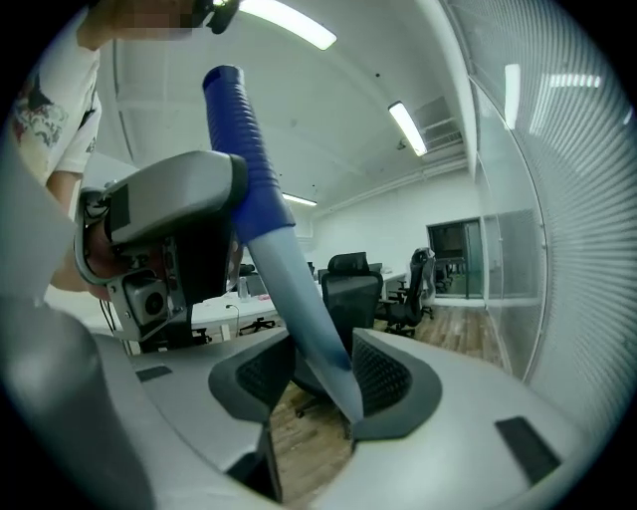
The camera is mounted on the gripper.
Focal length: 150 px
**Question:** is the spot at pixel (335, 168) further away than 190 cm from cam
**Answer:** yes

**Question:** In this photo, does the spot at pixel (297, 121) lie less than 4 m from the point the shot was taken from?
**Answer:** yes

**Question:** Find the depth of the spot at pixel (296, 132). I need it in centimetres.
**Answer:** 236.1

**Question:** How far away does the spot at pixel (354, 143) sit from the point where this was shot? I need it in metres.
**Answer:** 2.693

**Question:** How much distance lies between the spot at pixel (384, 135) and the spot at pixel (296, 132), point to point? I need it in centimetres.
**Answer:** 175.8

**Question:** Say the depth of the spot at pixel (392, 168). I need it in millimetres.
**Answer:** 3262

